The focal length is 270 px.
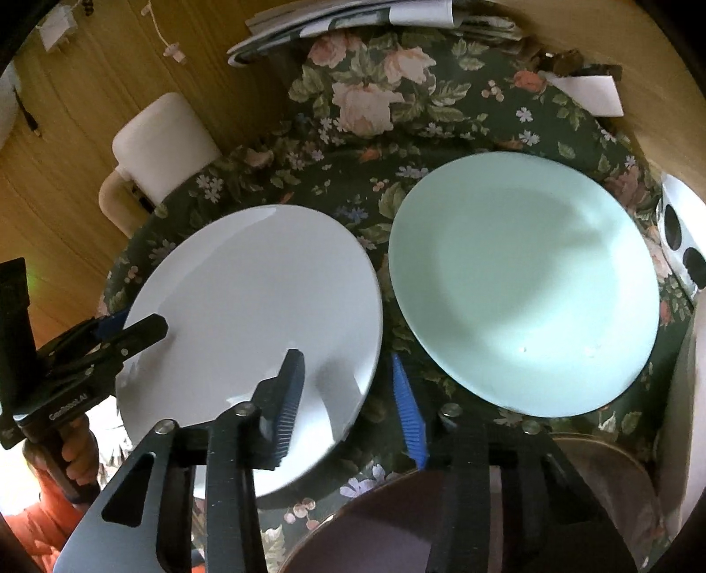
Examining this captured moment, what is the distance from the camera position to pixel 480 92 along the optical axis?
12.7cm

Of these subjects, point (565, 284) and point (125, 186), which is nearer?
point (565, 284)

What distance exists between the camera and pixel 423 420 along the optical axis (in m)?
0.07

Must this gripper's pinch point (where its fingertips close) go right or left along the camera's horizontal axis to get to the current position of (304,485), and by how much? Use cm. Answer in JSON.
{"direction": "left", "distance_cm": 2.1}

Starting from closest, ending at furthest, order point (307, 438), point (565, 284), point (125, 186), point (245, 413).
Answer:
point (245, 413)
point (307, 438)
point (565, 284)
point (125, 186)

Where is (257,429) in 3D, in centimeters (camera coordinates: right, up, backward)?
(-2.7, -4.1, -7.0)

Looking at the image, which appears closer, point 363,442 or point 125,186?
point 363,442

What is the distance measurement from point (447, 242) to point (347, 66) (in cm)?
15.4

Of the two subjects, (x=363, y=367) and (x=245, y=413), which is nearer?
(x=245, y=413)

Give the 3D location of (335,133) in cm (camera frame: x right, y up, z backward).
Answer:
(-1.0, 14.2, -21.6)

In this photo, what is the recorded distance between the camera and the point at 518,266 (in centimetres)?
13.8

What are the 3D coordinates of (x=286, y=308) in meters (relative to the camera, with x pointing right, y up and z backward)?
(-0.034, -0.010, -0.153)

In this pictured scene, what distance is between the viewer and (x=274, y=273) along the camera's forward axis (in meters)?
0.17

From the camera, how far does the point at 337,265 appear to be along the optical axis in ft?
0.48

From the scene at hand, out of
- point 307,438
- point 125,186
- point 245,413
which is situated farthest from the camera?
point 125,186

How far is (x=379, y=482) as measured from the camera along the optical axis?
0.10m

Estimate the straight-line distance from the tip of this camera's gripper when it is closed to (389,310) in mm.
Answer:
38

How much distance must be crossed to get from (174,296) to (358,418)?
16.7 cm

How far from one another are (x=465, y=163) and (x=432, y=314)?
0.401 feet

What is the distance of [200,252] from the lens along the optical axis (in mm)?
195

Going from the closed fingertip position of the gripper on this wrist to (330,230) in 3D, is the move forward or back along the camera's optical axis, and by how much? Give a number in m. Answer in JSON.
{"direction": "forward", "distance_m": 0.026}

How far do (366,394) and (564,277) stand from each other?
13.3cm

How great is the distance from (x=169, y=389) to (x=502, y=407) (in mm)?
195

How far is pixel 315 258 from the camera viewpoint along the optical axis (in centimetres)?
15.5

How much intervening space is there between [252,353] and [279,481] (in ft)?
0.25

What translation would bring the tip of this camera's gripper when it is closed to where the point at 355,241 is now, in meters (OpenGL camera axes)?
(0.004, 0.063, -0.015)

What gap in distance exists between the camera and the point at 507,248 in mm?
145
